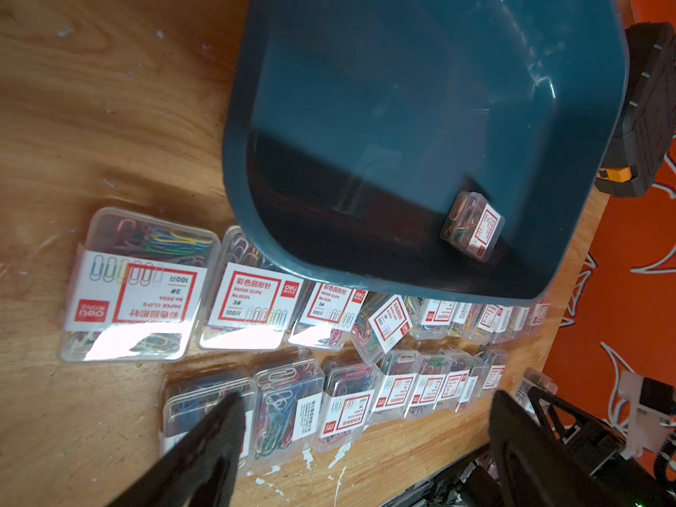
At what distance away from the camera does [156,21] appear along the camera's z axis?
137 millimetres

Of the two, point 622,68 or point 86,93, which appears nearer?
point 86,93

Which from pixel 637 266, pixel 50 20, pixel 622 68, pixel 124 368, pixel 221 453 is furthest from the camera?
pixel 637 266

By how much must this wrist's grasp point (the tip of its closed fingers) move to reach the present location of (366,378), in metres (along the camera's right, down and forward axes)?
(0.017, 0.056, 0.159)

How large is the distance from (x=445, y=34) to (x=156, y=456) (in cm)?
35.0

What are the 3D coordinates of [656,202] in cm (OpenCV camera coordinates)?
(67.0, -10.0, 52.6)

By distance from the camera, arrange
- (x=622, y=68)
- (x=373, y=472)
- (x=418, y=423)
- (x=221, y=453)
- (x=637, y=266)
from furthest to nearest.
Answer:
(x=637, y=266) > (x=418, y=423) > (x=373, y=472) > (x=622, y=68) > (x=221, y=453)

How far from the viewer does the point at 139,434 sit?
194mm

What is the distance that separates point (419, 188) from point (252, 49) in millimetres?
179

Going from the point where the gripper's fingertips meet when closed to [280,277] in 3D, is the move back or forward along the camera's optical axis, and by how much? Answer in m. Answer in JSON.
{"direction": "forward", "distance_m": 0.084}

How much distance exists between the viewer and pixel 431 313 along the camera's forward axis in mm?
272

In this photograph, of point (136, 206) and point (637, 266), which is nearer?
point (136, 206)

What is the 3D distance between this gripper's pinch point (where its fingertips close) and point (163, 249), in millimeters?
118

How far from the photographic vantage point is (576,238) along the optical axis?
0.494 meters

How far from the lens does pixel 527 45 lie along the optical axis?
254 millimetres

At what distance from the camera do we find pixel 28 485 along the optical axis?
0.565 ft

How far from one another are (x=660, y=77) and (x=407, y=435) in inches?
21.14

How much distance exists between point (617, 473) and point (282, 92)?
0.501 meters

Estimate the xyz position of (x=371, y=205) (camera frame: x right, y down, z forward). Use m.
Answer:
(0.028, -0.036, 0.224)

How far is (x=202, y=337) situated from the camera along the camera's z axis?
0.169 meters

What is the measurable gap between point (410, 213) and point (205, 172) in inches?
6.31

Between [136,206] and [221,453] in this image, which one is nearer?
[221,453]

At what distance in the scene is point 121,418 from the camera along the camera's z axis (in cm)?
18.5

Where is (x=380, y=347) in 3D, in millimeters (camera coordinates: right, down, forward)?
(38, 77, 248)

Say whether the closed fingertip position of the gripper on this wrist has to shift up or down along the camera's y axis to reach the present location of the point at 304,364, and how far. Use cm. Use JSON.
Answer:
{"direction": "down", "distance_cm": 3.4}

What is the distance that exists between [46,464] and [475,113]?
37.5cm

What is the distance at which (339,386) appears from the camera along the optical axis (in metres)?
0.240
